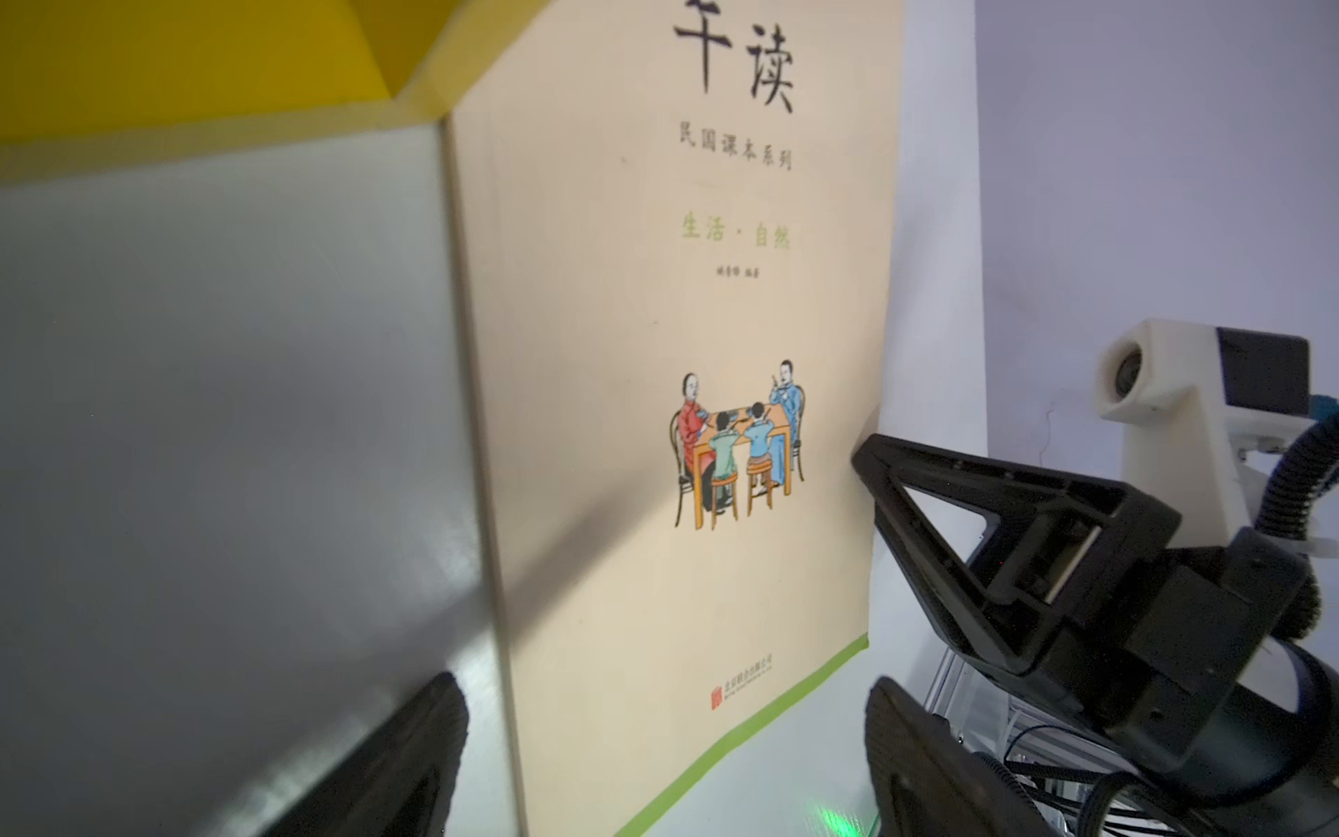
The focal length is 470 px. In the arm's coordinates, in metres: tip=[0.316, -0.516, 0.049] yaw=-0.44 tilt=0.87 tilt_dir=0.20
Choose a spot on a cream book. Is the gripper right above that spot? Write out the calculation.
Cream book: at (671, 152)
Spot straight below the gripper: (596, 653)
Gap right in the image ~ 0.014 m
Gap up in the image ~ 0.113 m
Image right, in the arm's axes = (cos(yaw), sin(yaw)) = (cos(-0.44), sin(-0.44)) = (0.905, -0.426)
Image up, in the arm's axes = (-sin(yaw), cos(yaw)) = (0.426, 0.905)
Move = gap right * image right + gap up * image up = 0.014 * (0.905, -0.426) + 0.113 * (0.426, 0.905) = (0.061, 0.096) m
Target = tip + move = (0.316, -0.516) + (0.061, 0.096) = (0.377, -0.420) m
Length of the move = sqrt(0.061**2 + 0.096**2) = 0.114 m
Lined up (within 0.02 m)? 0.114 >= 0.02, so no
